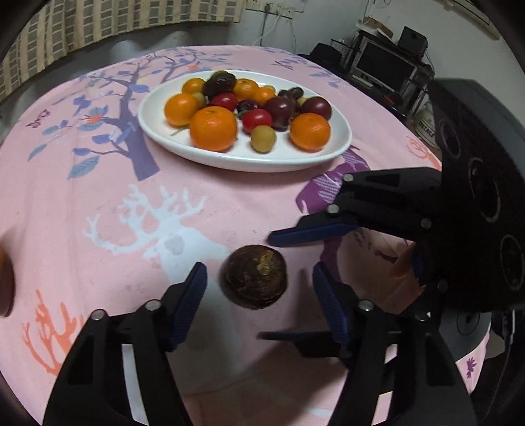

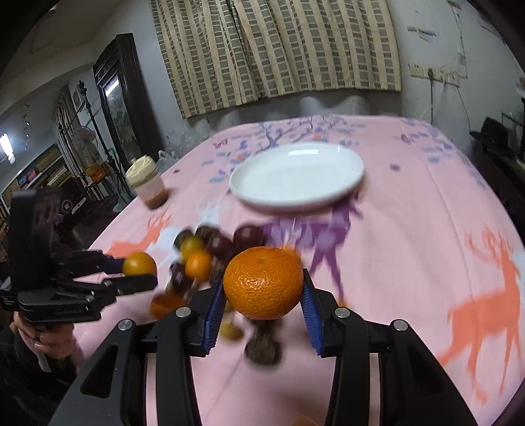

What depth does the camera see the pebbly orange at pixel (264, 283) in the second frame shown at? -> The distance between the lens and the pebbly orange at pixel (264, 283) in the second frame shown is 10.0 cm.
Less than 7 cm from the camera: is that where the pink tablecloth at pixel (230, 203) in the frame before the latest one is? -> No.
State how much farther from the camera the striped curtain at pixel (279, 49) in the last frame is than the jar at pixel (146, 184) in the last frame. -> The front-to-back separation from the jar at pixel (146, 184) in the last frame back to the striped curtain at pixel (279, 49) in the last frame is 33.1 cm.
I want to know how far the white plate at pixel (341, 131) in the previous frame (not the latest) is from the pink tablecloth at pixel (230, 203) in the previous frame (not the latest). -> Between the white plate at pixel (341, 131) in the previous frame (not the latest) and the pink tablecloth at pixel (230, 203) in the previous frame (not the latest), the distance is 16.5 cm.
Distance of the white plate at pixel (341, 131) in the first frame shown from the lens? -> The range from the camera to the white plate at pixel (341, 131) in the first frame shown is 21.7 cm.
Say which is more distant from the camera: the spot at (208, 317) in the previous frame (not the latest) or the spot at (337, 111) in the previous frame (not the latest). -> From the camera's viewpoint, the farther of the spot at (208, 317) in the previous frame (not the latest) and the spot at (337, 111) in the previous frame (not the latest) is the spot at (337, 111) in the previous frame (not the latest).
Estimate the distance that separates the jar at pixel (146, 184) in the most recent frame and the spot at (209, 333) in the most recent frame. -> The 3D distance between the jar at pixel (146, 184) in the most recent frame and the spot at (209, 333) in the most recent frame comes to 44.8 cm.
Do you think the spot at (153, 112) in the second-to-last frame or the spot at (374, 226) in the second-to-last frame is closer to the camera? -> In the comparison between the spot at (153, 112) in the second-to-last frame and the spot at (374, 226) in the second-to-last frame, the closer to the camera is the spot at (374, 226) in the second-to-last frame.
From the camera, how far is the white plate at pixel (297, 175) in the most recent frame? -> From where the picture was taken, the white plate at pixel (297, 175) in the most recent frame is about 39.5 cm away.
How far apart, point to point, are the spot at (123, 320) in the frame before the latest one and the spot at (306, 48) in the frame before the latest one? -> The distance of the spot at (123, 320) in the frame before the latest one from the spot at (306, 48) in the frame before the latest one is about 156.2 cm.
